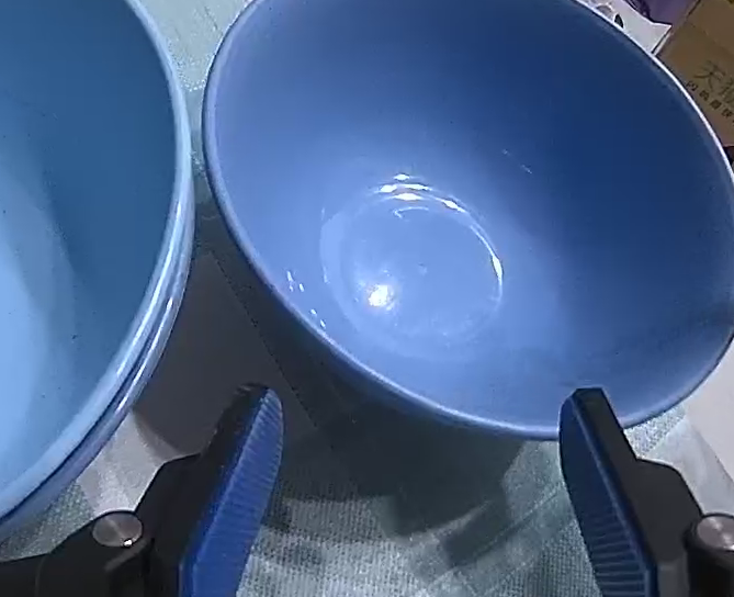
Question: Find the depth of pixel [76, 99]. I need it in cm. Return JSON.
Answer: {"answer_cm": 20.0}

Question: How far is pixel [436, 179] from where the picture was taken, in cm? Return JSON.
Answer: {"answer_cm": 28.1}

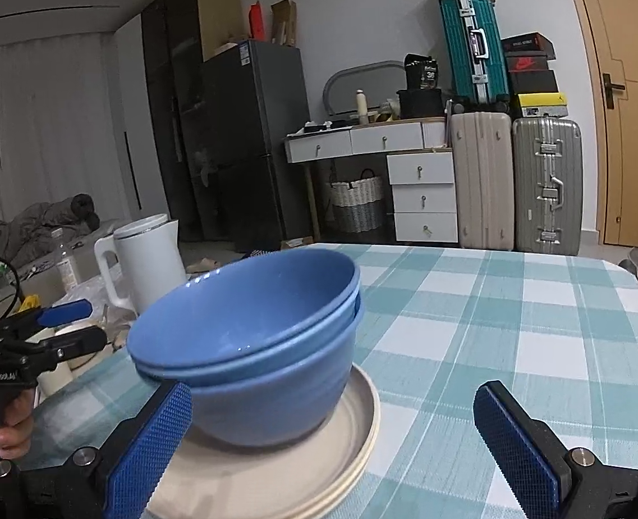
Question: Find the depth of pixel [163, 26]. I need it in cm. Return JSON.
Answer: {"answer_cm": 276.0}

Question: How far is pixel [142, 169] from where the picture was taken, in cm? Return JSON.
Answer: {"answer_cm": 346.5}

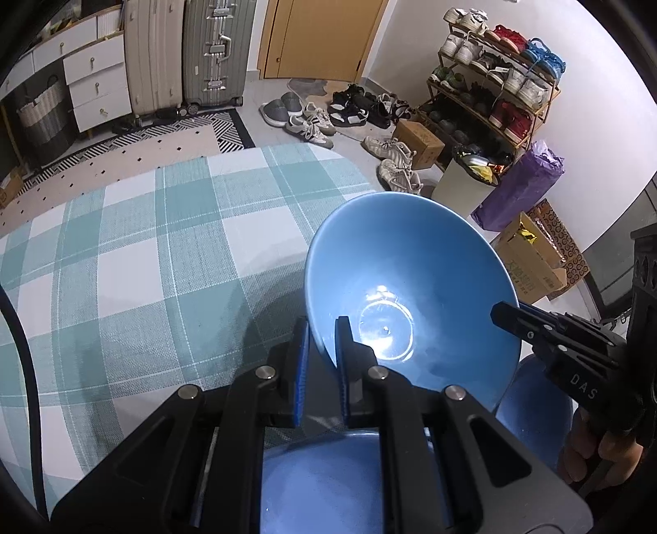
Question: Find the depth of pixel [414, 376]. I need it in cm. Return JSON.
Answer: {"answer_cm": 18.3}

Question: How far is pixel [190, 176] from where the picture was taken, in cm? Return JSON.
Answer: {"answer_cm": 31.2}

